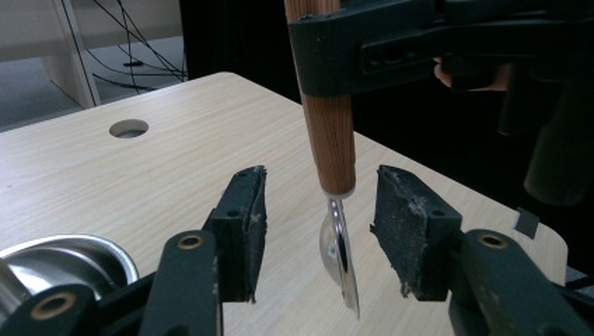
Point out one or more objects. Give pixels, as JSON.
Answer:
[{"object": "spoon", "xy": [338, 231]}]

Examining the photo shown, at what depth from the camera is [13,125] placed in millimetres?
1517

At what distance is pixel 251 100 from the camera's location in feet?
1.801

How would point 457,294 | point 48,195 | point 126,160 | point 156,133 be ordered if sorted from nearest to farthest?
point 457,294
point 48,195
point 126,160
point 156,133

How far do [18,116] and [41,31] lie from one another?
528 millimetres

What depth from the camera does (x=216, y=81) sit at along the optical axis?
1.928ft

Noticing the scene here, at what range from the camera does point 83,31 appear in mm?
1457

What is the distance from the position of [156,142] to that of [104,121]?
0.310 feet

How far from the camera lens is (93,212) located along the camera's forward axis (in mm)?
302

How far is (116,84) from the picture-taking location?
195.7cm

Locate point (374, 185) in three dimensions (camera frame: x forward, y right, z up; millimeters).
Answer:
(403, 103, -23)

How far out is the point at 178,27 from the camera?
181.0cm

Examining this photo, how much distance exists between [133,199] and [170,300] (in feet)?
1.015

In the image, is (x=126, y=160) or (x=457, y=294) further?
(x=126, y=160)

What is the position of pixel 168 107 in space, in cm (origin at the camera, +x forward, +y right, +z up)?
(48.6, -20.6, 9.8)

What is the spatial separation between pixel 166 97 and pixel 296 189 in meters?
0.297

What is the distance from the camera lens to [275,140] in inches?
17.83

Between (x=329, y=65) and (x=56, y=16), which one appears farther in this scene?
(x=56, y=16)
